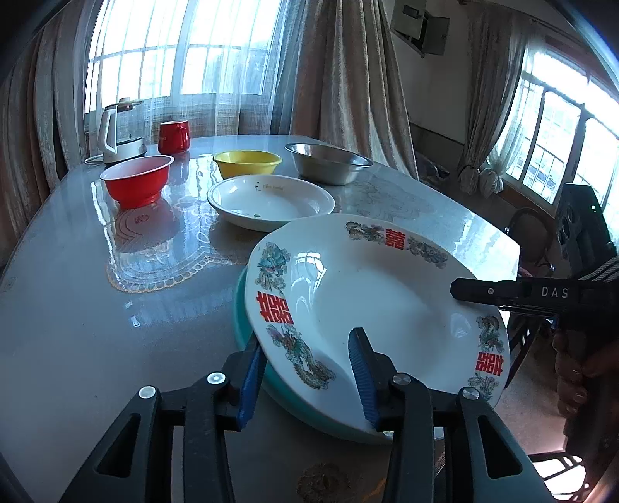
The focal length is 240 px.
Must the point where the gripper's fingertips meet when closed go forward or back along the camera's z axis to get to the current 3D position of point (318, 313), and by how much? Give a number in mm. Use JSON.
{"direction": "forward", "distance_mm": 34}

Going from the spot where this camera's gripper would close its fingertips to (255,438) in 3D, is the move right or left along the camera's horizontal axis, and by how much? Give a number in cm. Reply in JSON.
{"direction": "left", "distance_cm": 2.6}

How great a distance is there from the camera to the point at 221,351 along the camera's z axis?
0.14 meters

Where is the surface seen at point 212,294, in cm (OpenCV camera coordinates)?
(-7.2, 1.9, 17.0)

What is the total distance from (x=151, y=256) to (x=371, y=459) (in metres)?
0.23

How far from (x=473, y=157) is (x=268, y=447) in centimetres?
234.2

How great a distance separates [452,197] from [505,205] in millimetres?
542

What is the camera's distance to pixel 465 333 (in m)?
0.15

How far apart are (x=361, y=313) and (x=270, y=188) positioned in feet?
0.78

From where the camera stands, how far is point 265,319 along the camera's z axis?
4.50 inches

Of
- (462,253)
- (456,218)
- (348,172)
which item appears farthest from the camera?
(456,218)

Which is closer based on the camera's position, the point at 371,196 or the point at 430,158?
the point at 371,196

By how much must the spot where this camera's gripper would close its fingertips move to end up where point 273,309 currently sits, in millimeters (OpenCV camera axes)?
(-18, -14, -7)

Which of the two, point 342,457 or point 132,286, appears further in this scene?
point 132,286

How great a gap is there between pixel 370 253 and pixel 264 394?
149 mm

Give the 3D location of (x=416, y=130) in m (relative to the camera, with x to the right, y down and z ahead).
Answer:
(1.135, -1.438, 1.962)

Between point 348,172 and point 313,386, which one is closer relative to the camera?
point 313,386

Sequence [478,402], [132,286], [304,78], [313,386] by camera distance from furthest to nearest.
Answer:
[304,78] > [132,286] > [313,386] > [478,402]

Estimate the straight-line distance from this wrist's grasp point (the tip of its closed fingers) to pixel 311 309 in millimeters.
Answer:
34

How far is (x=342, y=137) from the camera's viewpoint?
1.02 meters

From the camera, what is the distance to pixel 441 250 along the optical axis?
205 mm

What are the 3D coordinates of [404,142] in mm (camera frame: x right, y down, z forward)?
(656, -864, 1345)

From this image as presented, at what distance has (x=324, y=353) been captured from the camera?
0.13 meters

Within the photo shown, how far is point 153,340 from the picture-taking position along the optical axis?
128 mm

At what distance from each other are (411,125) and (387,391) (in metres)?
2.65

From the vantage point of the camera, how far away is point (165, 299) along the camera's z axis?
156mm

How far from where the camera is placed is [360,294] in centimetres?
18.6
